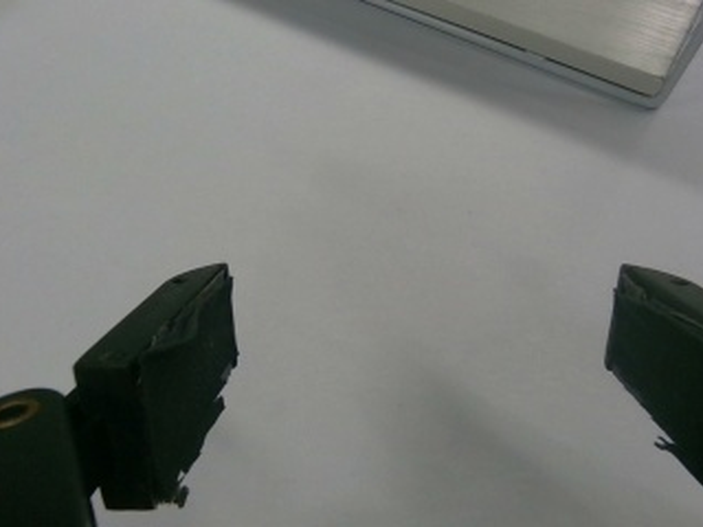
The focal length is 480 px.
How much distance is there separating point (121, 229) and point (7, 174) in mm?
57

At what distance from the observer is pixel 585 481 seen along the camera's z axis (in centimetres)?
12.5

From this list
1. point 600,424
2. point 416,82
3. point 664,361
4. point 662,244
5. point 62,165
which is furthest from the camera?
point 416,82

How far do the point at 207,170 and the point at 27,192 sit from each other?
67 mm

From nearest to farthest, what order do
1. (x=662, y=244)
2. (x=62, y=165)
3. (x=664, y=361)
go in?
(x=664, y=361)
(x=662, y=244)
(x=62, y=165)

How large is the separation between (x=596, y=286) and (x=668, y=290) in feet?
0.282

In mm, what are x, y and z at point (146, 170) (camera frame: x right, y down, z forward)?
(-80, -37, 192)

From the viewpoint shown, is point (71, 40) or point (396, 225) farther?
point (71, 40)

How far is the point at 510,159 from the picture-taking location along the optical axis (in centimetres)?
19.2

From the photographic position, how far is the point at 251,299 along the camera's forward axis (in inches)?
6.27

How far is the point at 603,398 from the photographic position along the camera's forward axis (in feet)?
0.450

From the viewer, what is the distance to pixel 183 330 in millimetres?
77

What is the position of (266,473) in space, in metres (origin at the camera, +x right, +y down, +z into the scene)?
(-0.023, 0.057, 0.130)

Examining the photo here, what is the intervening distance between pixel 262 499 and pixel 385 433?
3.7 cm

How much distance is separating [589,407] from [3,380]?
0.570 ft

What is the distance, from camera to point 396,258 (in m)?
0.166

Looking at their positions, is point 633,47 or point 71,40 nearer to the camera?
point 633,47

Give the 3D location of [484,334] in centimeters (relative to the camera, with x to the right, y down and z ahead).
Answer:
(4.2, 2.3, 14.9)

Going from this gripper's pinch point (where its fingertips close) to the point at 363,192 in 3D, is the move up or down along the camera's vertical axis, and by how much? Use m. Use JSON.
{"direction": "up", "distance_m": 0.034}

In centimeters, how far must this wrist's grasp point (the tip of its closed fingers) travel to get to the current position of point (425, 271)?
5.3

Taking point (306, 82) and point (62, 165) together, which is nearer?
point (62, 165)

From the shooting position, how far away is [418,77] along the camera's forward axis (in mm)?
221

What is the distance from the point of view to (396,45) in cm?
23.5

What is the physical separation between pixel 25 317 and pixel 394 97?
0.538 ft

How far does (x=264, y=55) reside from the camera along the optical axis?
0.232 meters

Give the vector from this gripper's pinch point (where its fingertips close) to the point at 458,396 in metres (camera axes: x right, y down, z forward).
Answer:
(0.016, 0.033, 0.028)

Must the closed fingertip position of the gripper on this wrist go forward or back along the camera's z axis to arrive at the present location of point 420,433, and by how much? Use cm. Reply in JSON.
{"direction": "forward", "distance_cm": 2.2}
